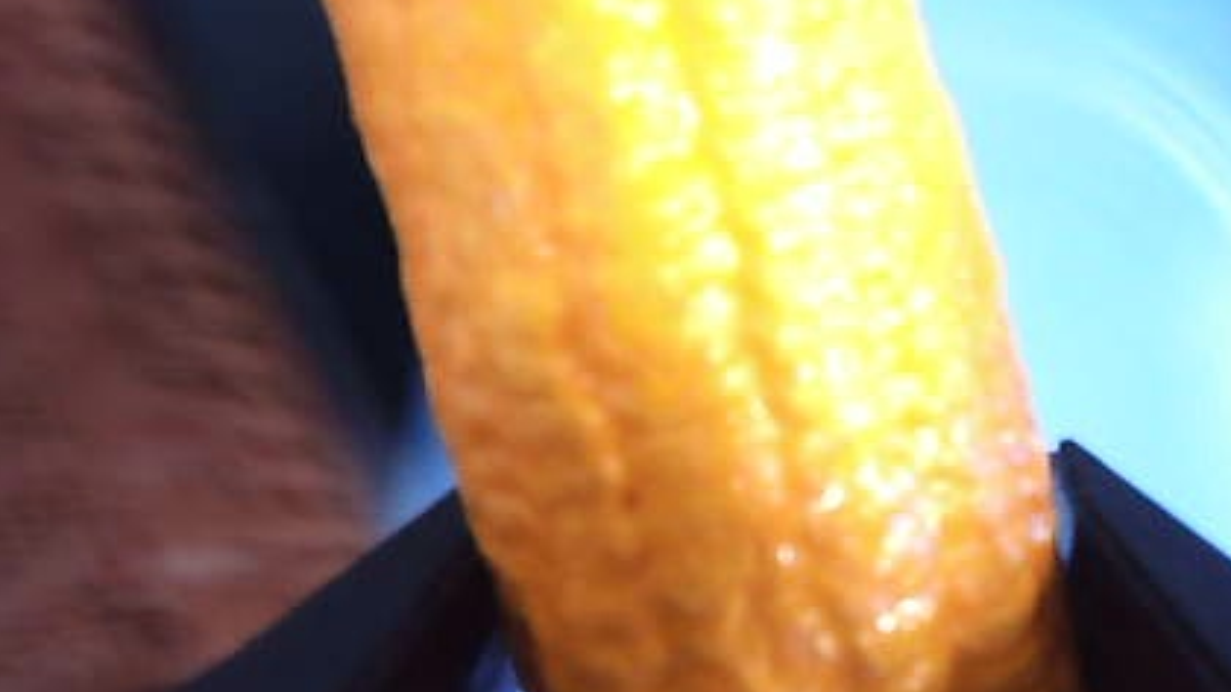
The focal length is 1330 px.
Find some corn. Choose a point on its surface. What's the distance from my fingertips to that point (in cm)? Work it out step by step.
Where the fingertips would meet: pixel (806, 483), depth ≈ 12.3 cm
Corn: pixel (652, 104), depth ≈ 8.4 cm
Ahead = object depth - fingertip depth = 8.4 - 12.3 = -3.9 cm
Right of the fingertips ≈ -1.0 cm
Down from the fingertips ≈ -3.3 cm
Total distance = √(ahead² + right² + down²) = √((-3.9)² + (-1.0)² + (-3.3)²) = 5.2 cm
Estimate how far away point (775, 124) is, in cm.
8.6
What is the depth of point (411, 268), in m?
0.091
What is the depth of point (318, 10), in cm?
32.0
